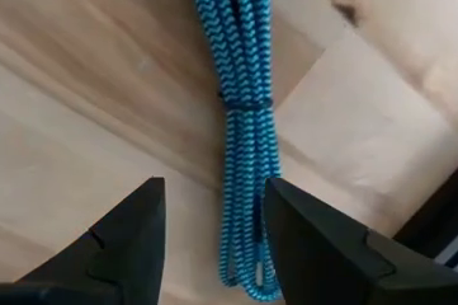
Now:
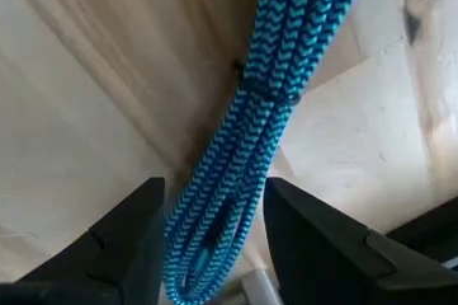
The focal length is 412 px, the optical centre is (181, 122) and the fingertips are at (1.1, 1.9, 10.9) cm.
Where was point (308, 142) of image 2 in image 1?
[314, 130]
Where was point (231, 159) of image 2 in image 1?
[242, 163]
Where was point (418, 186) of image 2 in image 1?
[442, 134]
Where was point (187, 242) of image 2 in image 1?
[241, 236]
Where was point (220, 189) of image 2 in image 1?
[244, 189]
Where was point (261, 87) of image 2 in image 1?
[238, 103]
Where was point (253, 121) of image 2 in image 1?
[243, 129]
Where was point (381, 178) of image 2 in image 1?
[401, 139]
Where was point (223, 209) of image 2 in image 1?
[255, 204]
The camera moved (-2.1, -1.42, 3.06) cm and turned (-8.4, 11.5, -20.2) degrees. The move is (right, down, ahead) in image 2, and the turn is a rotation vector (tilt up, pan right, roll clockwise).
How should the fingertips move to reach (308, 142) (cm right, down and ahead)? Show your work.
Match in image 1: (314, 130)
Lens distortion: small
Corrected for the turn = (314, 130) rotated by (8.4, -11.5, 20.2) degrees = (229, 101)
Shift in x = 229 − 308 = -79 px
Pixels from centre = 229 − 181 = 48 px
Depth = (focal length × move right − pixels from centre × move ahead) / shift = (412 × (-2.1) − 48 × 3.06) / (-79) = (-865.2 − 146.88) / (-79) = -1012.08 / (-79) = 12.8 cm
Right of the camera = (x − centre x) × depth / focal length = (308 − 181) × 12.8 / 412 = 3.9 cm
Down from the camera = (y − centre y) × depth / focal length = (142 − 122) × 12.8 / 412 = 0.6 cm
From the fingertips = (right, down, depth) − fingertips = (3.9, 0.6, 12.8) − (1.1, 1.9, 10.9) = (2.8, -1.3, 1.9) cm
Is that point where the fingertips would close? no
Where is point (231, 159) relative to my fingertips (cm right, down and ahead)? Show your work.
Match in image 1: (242, 163)
Lens distortion: small
Corrected for the turn = (242, 163) rotated by (8.4, -11.5, 20.2) degrees = (153, 107)
Shift in x = 153 − 231 = -78 px
Pixels from centre = 153 − 181 = -28 px
Depth = (focal length × move right − pixels from centre × move ahead) / shift = (412 × (-2.1) − (-28) × 3.06) / (-78) = (-865.2 − (-85.68)) / (-78) = -779.52 / (-78) = 10.0 cm
Right of the camera = (x − centre x) × depth / focal length = (231 − 181) × 10.0 / 412 = 1.2 cm
Down from the camera = (y − centre y) × depth / focal length = (159 − 122) × 10.0 / 412 = 0.9 cm
From the fingertips = (right, down, depth) − fingertips = (1.2, 0.9, 10.0) − (1.1, 1.9, 10.9) = (0.1, -1.0, -0.9) cm
Is that point where the fingertips would close? maybe
